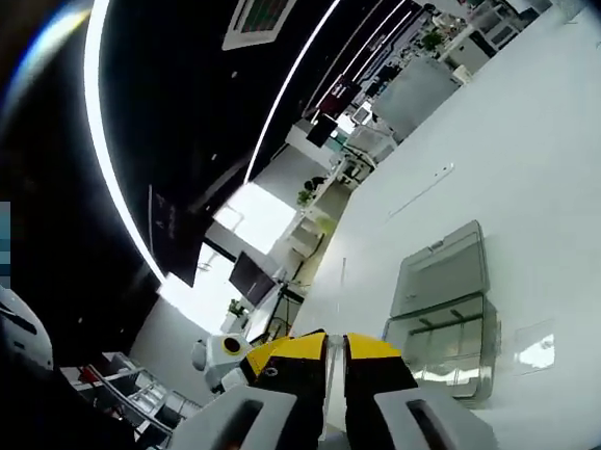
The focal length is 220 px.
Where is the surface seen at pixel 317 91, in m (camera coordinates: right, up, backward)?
(0.357, 3.604, -5.140)

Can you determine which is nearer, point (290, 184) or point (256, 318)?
point (256, 318)

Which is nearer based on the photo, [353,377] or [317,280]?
[353,377]

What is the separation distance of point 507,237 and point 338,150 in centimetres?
481.8

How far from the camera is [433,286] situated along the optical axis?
0.272m

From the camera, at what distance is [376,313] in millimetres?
401

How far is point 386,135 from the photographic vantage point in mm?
2096

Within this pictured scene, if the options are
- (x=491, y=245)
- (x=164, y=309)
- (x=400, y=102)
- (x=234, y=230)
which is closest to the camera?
(x=491, y=245)

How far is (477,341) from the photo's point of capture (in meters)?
0.164

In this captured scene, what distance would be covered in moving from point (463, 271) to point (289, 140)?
6.189 m

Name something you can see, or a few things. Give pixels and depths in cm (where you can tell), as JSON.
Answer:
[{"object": "divider", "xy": [536, 347]}, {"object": "fixture", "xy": [444, 317], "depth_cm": 22.1}, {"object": "white table", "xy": [559, 170]}]

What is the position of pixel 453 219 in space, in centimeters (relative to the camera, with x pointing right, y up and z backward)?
(28.8, 1.4, -34.2)

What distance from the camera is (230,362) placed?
21.6 centimetres

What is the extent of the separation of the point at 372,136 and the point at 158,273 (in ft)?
12.677

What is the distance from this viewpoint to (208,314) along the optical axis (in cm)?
369.8

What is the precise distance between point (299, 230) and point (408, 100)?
13.837 ft

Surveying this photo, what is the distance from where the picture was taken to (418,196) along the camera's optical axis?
0.534m

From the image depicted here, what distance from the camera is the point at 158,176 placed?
2638mm
